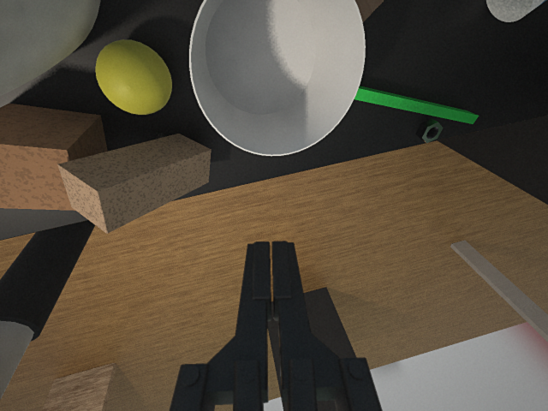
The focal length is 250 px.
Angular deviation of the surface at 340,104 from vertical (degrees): 2
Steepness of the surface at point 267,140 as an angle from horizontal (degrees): 86
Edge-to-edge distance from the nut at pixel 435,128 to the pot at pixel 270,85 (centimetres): 17.3
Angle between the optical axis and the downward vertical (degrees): 40
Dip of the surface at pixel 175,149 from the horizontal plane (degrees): 90
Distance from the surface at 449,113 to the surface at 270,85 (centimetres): 23.1
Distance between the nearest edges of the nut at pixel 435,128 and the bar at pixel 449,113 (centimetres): 0.7
